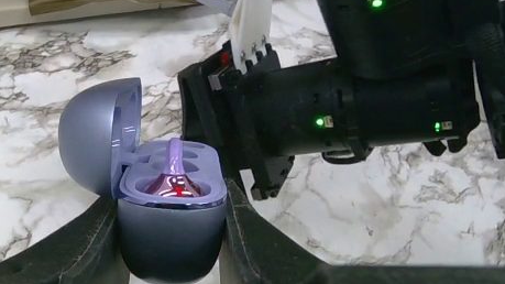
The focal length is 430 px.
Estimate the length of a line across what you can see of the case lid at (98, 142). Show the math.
Real size ≈ 3.1 cm
Edges: (95, 193), (102, 83)
Apparent size = √((102 - 95)² + (193 - 83)²) = 110 px
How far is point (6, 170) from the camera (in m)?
0.356
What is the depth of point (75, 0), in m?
0.427
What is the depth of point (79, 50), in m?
0.447
